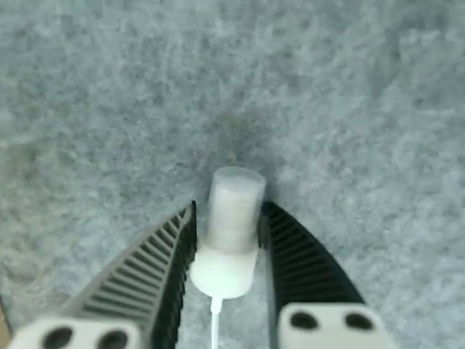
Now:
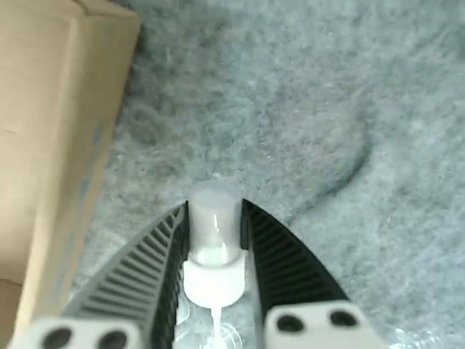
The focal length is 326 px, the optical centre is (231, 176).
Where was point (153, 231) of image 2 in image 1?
on the gripper
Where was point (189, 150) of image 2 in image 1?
[69, 276]
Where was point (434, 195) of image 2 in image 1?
[354, 242]
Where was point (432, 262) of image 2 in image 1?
[402, 312]
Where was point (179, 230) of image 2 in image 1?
on the gripper
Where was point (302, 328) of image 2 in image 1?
on the gripper
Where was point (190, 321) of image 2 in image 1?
out of view
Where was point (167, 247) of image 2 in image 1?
on the gripper
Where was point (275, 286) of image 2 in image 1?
on the gripper
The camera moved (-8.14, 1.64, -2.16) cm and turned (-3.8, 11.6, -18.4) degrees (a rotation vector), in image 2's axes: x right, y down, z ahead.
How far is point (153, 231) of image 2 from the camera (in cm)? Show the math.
Match in image 1: it moves with the camera, so can't triangulate
Depth ≈ 10.7 cm
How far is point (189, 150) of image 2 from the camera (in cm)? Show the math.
Match in image 1: (69, 276)
Lens distortion: small
With the camera's turn undone = (69, 276) rotated by (3.8, -11.6, 18.4) degrees = (-44, 191)
Disparity in x = -44 - 189 = -233 px
Pixels from centre = -44 - 231 = -275 px
Depth = (focal length × move right - pixels from centre × move ahead) / disparity = (326 × (-8.14) - (-275) × (-2.16)) / (-233) = (-2653.64 - 594) / (-233) = -3247.64 / (-233) = 13.9 cm
